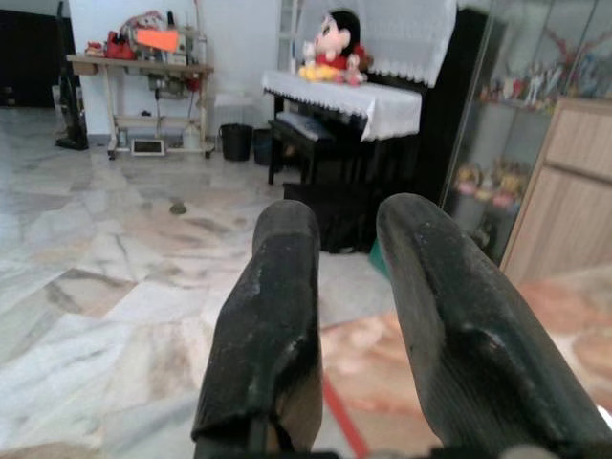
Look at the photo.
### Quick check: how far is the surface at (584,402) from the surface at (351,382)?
Approx. 20.0 centimeters

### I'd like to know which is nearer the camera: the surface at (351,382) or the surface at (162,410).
The surface at (351,382)

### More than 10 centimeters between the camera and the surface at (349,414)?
Yes

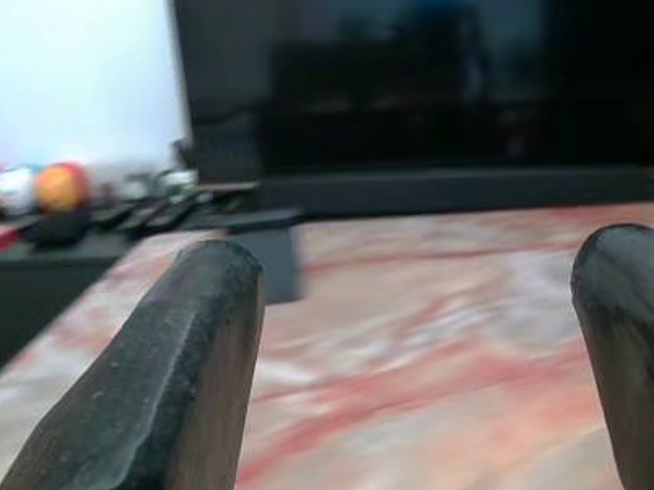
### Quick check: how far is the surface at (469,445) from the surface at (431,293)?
Approx. 22.1 centimeters

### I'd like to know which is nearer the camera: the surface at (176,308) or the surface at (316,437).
The surface at (176,308)

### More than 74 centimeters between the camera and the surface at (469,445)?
No

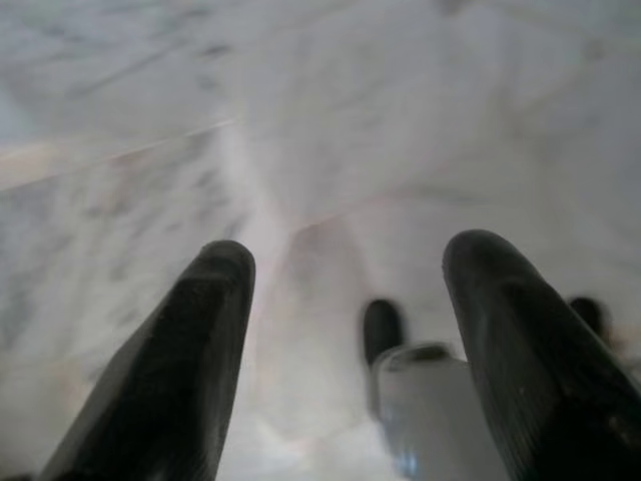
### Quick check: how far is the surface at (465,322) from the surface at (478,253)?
Approx. 1.6 centimeters

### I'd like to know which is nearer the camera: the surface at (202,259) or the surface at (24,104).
The surface at (202,259)

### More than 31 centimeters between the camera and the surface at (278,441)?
Yes

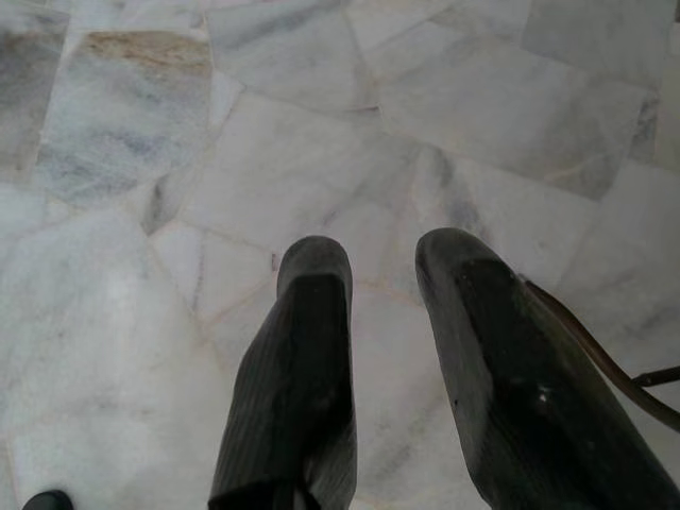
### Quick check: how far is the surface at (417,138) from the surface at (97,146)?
Approx. 62.2 centimeters

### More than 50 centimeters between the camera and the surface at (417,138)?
Yes

